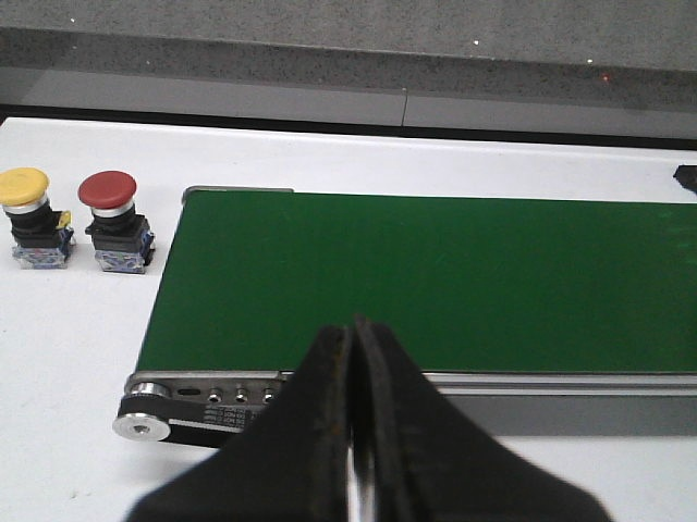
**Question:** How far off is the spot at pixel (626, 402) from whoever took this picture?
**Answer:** About 362 mm.

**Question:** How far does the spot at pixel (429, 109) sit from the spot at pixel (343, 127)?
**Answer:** About 94 mm.

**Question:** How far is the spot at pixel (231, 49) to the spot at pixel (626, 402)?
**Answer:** About 443 mm.

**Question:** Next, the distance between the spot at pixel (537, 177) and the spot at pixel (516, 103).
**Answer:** About 80 mm.

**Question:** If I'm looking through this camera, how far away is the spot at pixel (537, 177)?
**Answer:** About 542 mm.

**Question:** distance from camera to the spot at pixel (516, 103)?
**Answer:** About 554 mm.

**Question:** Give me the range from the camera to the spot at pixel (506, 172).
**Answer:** About 545 mm.

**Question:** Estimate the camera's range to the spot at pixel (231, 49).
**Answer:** About 512 mm.

